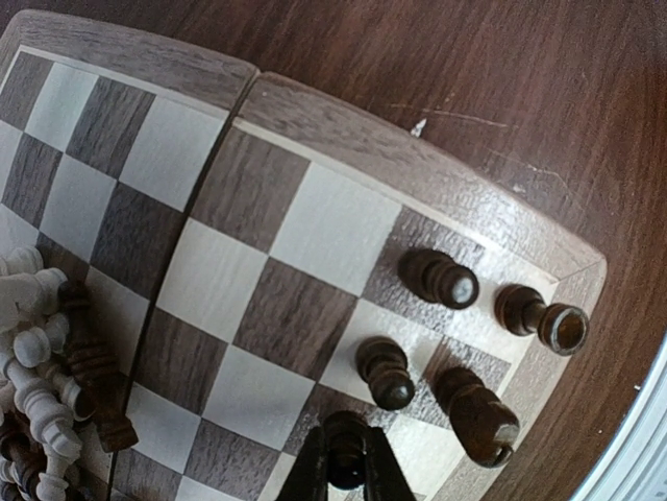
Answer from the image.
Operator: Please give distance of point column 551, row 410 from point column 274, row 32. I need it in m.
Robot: 0.210 meters
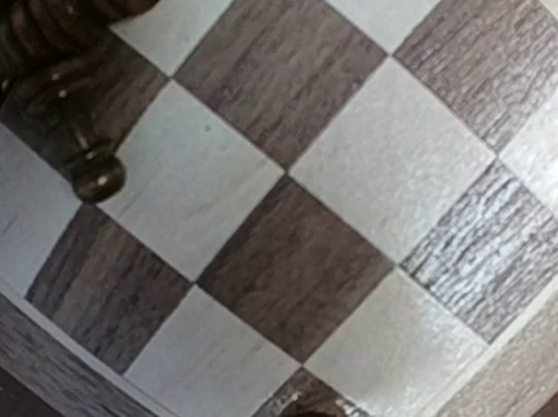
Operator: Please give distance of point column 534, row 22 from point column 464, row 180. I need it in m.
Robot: 0.036 meters
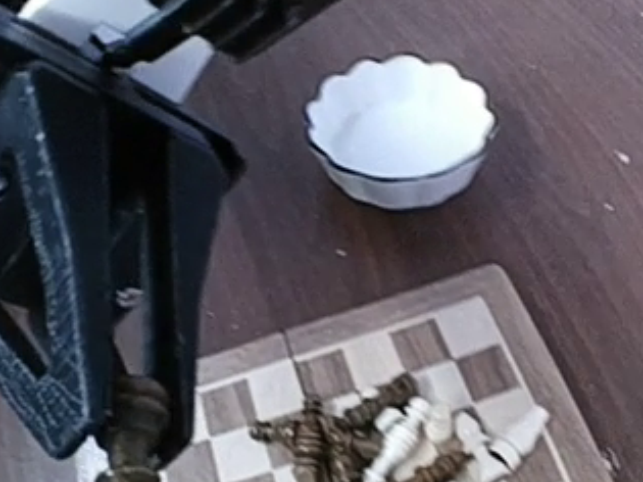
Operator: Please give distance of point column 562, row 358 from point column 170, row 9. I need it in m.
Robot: 0.345 meters
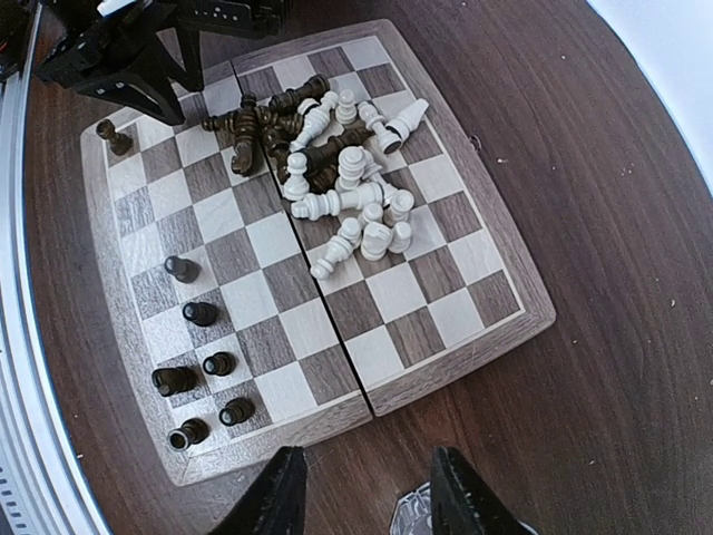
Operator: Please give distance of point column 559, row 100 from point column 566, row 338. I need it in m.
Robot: 0.228 meters
